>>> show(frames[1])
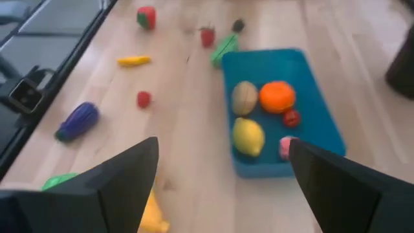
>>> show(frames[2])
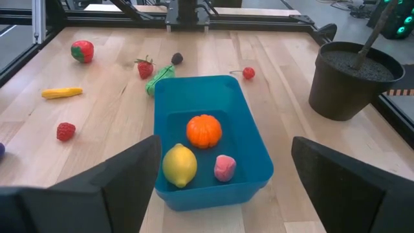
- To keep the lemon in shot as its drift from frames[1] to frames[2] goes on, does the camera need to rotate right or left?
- Left
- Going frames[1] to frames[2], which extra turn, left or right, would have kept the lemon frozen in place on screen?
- Left
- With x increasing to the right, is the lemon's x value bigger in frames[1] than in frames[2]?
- Yes
